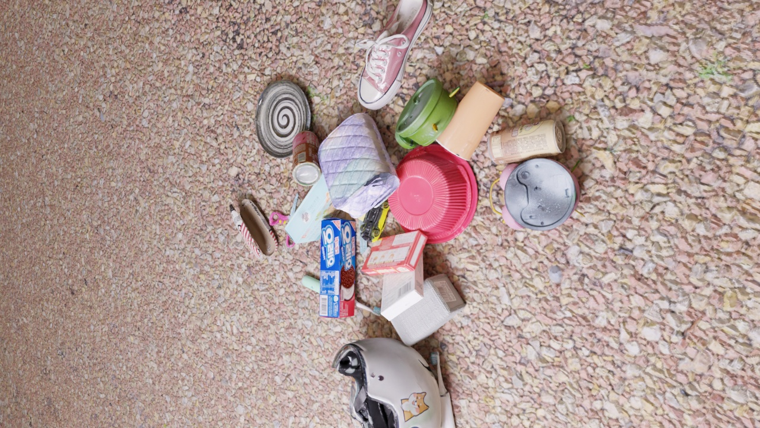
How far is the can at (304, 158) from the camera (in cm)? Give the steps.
Edges: (307, 130), (307, 186)
Real size: about 11.7 cm
Size in the image = 186 - 130 = 56 px
Focal length: about 540 px
Distance = focal length * real size / size in the image = 540 * 11.7 / 56 = 112.8 cm
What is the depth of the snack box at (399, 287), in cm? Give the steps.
Edges: (422, 254), (387, 320)
Real size: about 13.9 cm
Size in the image = sqrt((422 - 387)^2 + (320 - 254)^2) = 75 px
Distance = focal length * real size / size in the image = 540 * 13.9 / 75 = 100.1 cm
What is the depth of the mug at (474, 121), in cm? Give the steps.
Edges: (491, 88), (450, 152)
Real size: about 13.3 cm
Size in the image = sqrt((491 - 450)^2 + (152 - 88)^2) = 76 px
Distance = focal length * real size / size in the image = 540 * 13.3 / 76 = 94.5 cm
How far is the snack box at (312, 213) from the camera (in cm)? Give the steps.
Edges: (322, 174), (295, 243)
Real size: about 16.0 cm
Size in the image = sqrt((322 - 295)^2 + (243 - 174)^2) = 74 px
Distance = focal length * real size / size in the image = 540 * 16.0 / 74 = 116.8 cm
